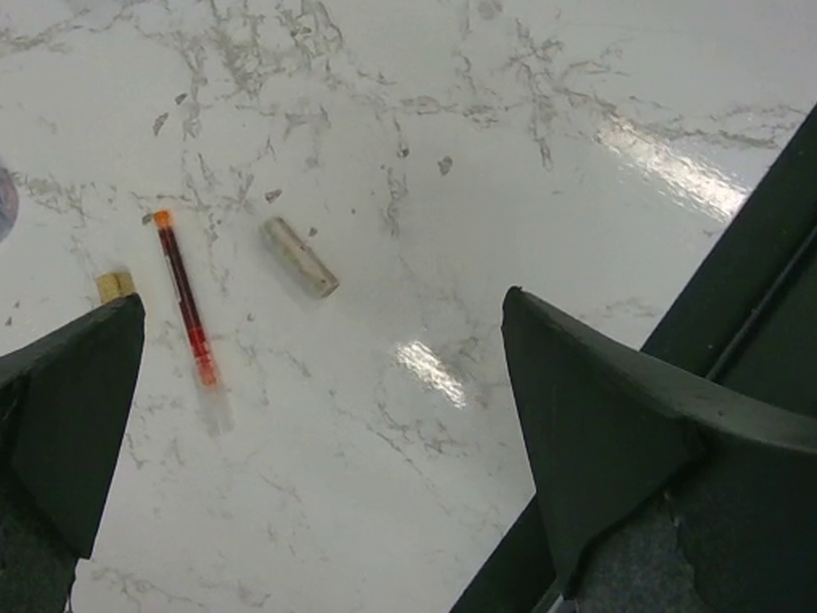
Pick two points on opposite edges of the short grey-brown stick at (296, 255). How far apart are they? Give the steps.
Actual size ≈ 5.5 cm
Endpoints: (265, 221), (330, 293)
Apparent size = √((330 - 265)² + (293 - 221)²) = 97 px
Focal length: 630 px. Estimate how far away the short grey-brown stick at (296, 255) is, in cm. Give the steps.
Distance = focal length × actual size / apparent size = 630 × 5.5 / 97 = 35.7 cm
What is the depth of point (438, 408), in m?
0.350
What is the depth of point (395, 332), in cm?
35.9
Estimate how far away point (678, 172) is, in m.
0.328
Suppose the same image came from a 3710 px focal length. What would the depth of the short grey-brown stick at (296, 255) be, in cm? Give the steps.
Distance = focal length × actual size / apparent size = 3710 × 5.5 / 97 = 210.4 cm
